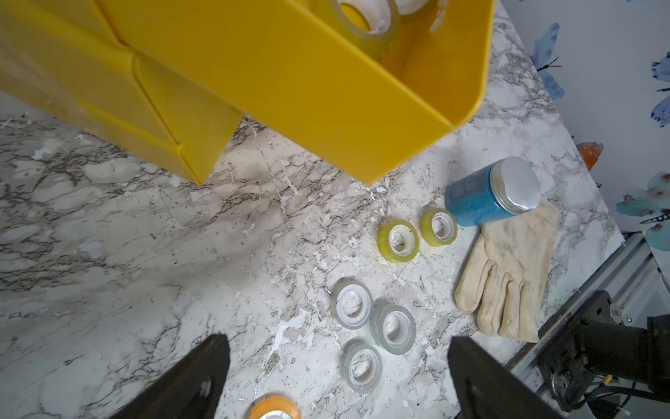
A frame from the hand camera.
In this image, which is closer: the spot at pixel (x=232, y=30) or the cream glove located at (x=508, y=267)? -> the spot at pixel (x=232, y=30)
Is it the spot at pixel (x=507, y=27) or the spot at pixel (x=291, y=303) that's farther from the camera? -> the spot at pixel (x=507, y=27)
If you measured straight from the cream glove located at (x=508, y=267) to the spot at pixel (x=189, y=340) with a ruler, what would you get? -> 0.395 m
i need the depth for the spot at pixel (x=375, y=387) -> 0.237 m
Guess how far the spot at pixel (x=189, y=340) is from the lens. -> 0.207 m
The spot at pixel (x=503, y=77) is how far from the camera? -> 0.443 m
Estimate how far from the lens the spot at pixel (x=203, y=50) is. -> 0.082 m
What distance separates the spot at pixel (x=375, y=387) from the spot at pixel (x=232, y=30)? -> 0.281 m
